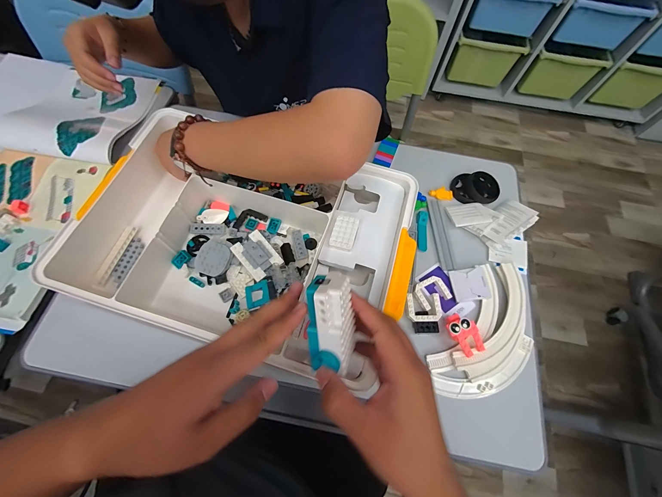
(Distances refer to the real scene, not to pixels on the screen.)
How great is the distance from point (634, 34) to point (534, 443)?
59.25 inches

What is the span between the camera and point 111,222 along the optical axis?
396 millimetres

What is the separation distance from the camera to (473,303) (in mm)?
421

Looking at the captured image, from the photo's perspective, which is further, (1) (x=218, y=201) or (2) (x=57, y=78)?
(2) (x=57, y=78)

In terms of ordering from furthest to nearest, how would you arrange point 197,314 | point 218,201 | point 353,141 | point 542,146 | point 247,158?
point 542,146 > point 218,201 > point 197,314 > point 247,158 > point 353,141

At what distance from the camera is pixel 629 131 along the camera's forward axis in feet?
4.404

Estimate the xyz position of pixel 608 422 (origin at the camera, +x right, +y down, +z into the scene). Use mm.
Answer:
(733, 461, 739)

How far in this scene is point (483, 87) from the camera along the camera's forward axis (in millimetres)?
1321

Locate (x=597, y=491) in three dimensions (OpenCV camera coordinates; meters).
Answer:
(0.768, 0.699, 0.806)

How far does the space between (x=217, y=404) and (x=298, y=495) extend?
26.5 centimetres

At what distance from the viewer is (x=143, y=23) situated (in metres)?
0.516

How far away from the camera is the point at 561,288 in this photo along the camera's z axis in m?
1.078

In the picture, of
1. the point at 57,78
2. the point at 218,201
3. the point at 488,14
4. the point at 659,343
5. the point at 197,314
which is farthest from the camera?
the point at 488,14

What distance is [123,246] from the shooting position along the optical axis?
40.3cm

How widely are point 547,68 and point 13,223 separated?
175.2 centimetres

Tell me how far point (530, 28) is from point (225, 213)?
54.88 inches

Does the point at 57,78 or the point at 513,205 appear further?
the point at 57,78

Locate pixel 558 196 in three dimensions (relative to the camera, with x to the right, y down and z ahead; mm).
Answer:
(976, -224, 1202)

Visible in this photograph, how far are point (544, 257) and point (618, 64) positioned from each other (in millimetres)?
824

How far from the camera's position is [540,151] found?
131.4 centimetres

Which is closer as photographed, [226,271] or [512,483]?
[226,271]

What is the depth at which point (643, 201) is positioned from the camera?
1.207 meters

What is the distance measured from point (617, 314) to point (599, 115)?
952 millimetres
